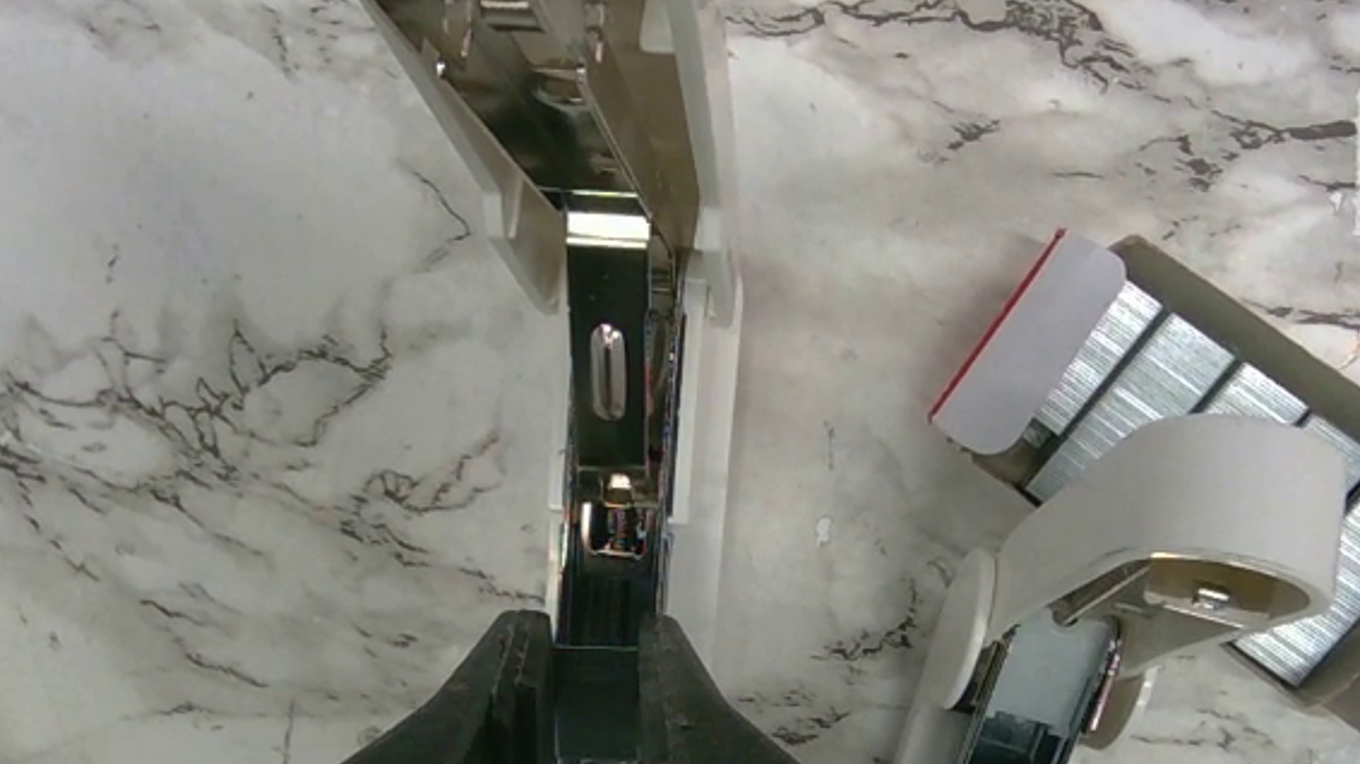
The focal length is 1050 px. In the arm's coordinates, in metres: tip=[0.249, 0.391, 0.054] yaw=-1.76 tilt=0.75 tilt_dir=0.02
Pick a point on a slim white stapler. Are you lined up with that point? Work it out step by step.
Slim white stapler: at (695, 116)
Spot straight below the gripper: (596, 638)
Error right in the picture ≈ 0.020 m
Error up in the picture ≈ 0.062 m
Picture right, in the arm's axes = (cos(yaw), sin(yaw)) = (cos(-1.76), sin(-1.76)) = (-0.188, -0.982)
Picture up, in the arm's axes = (-sin(yaw), cos(yaw)) = (0.982, -0.188)
Move = error right × picture right + error up × picture up = 0.020 × (-0.188, -0.982) + 0.062 × (0.982, -0.188) = (0.057, -0.031) m
Target = tip + move = (0.249, 0.391) + (0.057, -0.031) = (0.306, 0.360) m
Distance to move = √(0.057² + (-0.031)²) = 0.065 m
Lined up (within 0.02 m)? 0.065 ≥ 0.02, so no
